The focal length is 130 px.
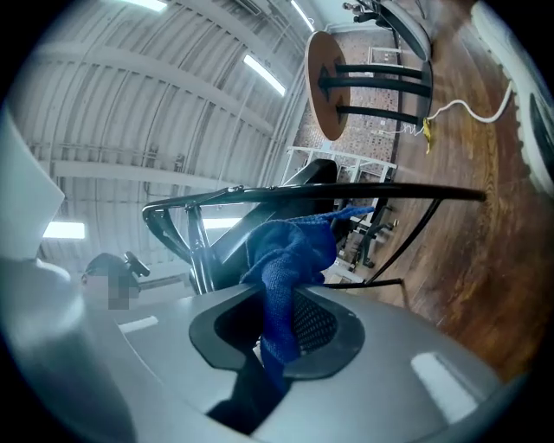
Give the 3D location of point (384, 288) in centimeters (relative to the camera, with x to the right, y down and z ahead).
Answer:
(52.8, 35.0, 50.1)

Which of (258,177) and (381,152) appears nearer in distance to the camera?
(381,152)

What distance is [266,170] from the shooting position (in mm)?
3272

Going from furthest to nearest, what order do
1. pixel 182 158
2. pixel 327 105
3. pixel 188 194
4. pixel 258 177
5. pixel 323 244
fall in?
pixel 258 177
pixel 188 194
pixel 182 158
pixel 327 105
pixel 323 244

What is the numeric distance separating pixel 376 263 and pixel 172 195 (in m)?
3.149

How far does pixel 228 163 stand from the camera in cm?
266.9

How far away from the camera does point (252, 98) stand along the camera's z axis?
2.311 metres

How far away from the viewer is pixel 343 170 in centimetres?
245.9

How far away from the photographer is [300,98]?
2.883 meters

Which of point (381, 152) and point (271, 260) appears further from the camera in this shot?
point (381, 152)

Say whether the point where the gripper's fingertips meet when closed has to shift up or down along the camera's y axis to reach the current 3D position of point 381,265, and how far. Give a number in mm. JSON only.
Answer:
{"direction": "down", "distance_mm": 271}

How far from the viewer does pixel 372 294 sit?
2.024ft

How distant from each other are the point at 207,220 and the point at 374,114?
2782mm

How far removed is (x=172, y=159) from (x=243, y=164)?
5.146ft

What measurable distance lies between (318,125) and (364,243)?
3.751 feet

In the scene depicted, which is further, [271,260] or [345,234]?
[345,234]

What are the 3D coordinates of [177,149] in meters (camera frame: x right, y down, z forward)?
(-1.798, -1.226, 1.798)

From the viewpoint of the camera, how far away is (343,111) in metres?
0.963

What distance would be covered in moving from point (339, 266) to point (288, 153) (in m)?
2.556

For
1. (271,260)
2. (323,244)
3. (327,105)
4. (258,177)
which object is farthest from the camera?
(258,177)

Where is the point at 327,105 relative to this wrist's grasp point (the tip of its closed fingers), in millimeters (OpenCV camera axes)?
(388, -944, 691)

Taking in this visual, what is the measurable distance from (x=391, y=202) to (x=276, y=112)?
3.457m

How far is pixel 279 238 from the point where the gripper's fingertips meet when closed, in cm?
3.7

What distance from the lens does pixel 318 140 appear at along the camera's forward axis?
2766 millimetres

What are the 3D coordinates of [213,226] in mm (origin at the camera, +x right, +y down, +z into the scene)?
(-1282, 149, 2394)

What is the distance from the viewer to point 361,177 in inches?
89.58

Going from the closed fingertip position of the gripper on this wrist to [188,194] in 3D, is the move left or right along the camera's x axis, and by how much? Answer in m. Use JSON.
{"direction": "left", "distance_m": 1.807}
